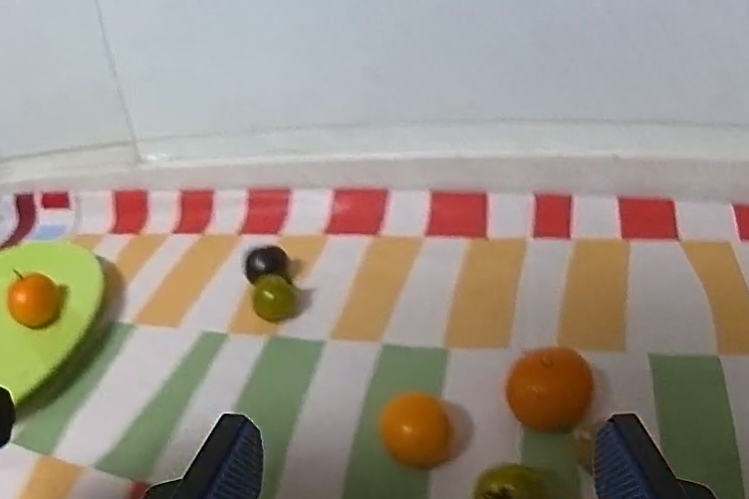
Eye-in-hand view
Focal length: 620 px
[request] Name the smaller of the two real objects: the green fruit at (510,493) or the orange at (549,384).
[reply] The green fruit
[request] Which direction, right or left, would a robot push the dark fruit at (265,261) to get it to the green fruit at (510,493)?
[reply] Right
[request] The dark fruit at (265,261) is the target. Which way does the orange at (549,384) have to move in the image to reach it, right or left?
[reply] Left
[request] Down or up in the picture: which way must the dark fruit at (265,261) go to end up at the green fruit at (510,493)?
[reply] Down
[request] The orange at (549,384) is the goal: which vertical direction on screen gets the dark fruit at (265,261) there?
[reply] Down
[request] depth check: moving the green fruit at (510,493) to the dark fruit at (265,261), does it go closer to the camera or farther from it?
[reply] Farther
